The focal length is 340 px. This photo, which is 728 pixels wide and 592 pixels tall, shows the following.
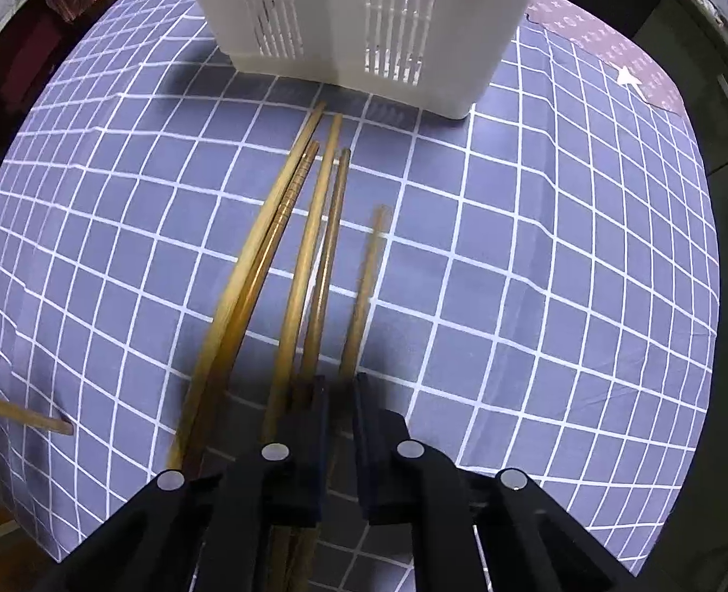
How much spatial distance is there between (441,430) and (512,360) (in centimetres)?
4.2

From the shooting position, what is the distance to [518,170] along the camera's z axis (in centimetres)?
14.3

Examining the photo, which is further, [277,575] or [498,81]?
[498,81]

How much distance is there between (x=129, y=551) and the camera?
0.040 metres

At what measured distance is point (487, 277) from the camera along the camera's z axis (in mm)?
135

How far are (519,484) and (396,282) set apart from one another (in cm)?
8.9

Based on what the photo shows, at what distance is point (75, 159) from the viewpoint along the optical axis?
13.9 cm

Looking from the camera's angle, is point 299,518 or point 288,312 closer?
point 299,518

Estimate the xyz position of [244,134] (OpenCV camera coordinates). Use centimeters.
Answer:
(-5.7, -7.9, 14.2)

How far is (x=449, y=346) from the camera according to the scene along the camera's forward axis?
0.131 metres

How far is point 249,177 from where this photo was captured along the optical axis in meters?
0.138

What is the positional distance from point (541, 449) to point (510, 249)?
0.092 meters

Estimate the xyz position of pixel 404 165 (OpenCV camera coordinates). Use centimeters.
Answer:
(1.9, -5.8, 14.1)

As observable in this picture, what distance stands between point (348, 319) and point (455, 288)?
0.149ft

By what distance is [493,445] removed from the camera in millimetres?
126

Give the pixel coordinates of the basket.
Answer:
(338, 13)

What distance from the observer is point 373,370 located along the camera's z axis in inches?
5.09
